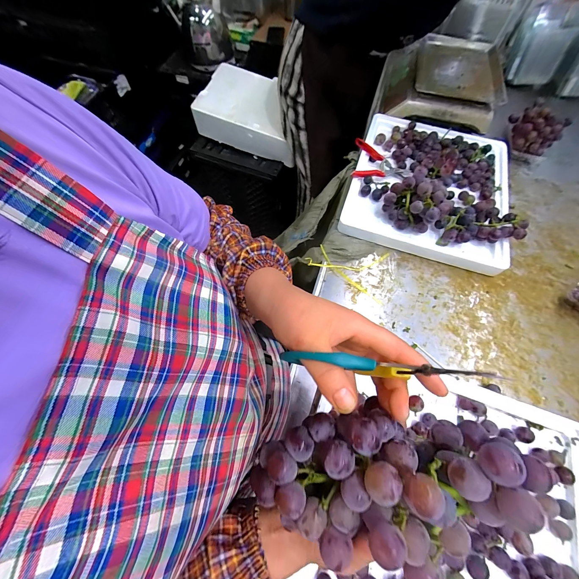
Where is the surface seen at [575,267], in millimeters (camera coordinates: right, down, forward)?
(653, -51, 583)

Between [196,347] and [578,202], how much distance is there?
3.277 feet

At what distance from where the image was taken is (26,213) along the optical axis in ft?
0.472

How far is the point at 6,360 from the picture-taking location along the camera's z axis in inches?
5.10

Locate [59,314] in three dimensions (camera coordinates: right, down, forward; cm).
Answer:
(-13.4, 1.4, 14.9)

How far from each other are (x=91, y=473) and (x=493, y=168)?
93.7 cm

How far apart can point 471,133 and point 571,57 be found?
0.386 m

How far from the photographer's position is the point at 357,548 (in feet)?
0.670

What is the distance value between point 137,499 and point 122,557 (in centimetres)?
2.8

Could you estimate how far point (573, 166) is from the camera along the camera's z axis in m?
0.727

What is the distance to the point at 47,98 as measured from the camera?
0.161 meters

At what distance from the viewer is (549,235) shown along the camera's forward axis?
0.616 m

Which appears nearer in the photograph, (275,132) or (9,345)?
(9,345)

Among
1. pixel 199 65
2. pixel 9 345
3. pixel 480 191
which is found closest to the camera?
pixel 9 345

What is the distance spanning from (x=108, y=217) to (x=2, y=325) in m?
0.082

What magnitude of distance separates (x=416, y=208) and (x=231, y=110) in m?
0.839

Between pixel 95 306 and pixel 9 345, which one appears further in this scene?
pixel 95 306

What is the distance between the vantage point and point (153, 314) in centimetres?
19.0

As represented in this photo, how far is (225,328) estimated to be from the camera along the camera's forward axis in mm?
233

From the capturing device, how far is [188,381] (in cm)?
20.2

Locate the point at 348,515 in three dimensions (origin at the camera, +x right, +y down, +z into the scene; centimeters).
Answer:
(4.6, 17.5, 19.8)

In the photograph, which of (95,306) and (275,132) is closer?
(95,306)

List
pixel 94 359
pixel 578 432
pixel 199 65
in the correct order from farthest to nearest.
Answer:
pixel 199 65, pixel 578 432, pixel 94 359
